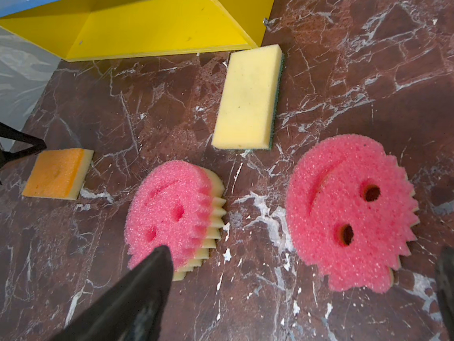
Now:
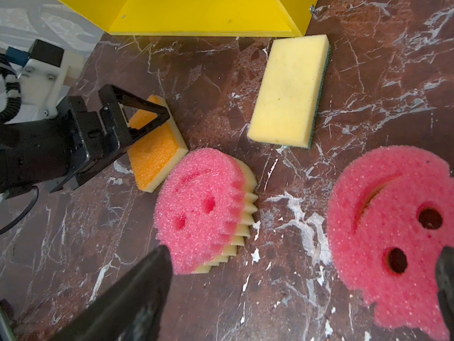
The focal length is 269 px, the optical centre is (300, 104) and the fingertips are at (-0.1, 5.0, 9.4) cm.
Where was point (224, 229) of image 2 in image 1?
[194, 233]
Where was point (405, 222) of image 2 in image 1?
[350, 199]
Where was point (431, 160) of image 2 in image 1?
[368, 143]
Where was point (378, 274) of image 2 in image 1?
[330, 247]
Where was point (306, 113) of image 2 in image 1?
[265, 116]
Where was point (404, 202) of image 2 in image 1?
[348, 182]
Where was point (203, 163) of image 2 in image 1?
[170, 175]
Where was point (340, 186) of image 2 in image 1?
[295, 177]
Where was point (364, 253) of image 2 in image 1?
[318, 231]
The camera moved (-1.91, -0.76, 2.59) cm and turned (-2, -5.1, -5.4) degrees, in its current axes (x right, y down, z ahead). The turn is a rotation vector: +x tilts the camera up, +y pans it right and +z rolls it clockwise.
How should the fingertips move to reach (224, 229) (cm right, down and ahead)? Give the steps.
Match in image 1: (194, 233)
Lens distortion: small
With the camera's turn undone = (194, 233) rotated by (2, 5.1, 5.4) degrees = (212, 209)
Parallax in y = 209 - 229 = -20 px
Pixels from centre = 209 - 104 = 105 px
Depth = (focal length × move down - pixels from centre × move ahead) / parallax = (269 × (-0.76) - 105 × 2.59) / (-20) = (-204.44 - 271.95) / (-20) = -476.39 / (-20) = 23.8 cm
Right of the camera ≈ -6.7 cm
Down from the camera ≈ 10.3 cm
From the fingertips = (right, down, depth) - fingertips = (-6.7, 10.3, 23.8) - (-0.1, 5.0, 9.4) = (-6.6, 5.3, 14.4) cm
Between the fingers? no
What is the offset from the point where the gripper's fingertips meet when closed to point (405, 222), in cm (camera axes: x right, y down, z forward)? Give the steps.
Match in image 1: (350, 199)
Lens distortion: small
With the camera's turn undone = (350, 199) rotated by (2, 5.1, 5.4) degrees = (366, 196)
Parallax in x = 366 - 405 = -39 px
Pixels from centre = 366 - 300 = 66 px
Depth = (focal length × move right - pixels from centre × move ahead) / parallax = (269 × (-1.91) - 66 × 2.59) / (-39) = (-513.79 - 170.94) / (-39) = -684.73 / (-39) = 17.6 cm
Right of the camera ≈ 6.9 cm
Down from the camera ≈ 7.2 cm
From the fingertips = (right, down, depth) - fingertips = (6.9, 7.2, 17.6) - (-0.1, 5.0, 9.4) = (7.0, 2.2, 8.2) cm
Between the fingers? no
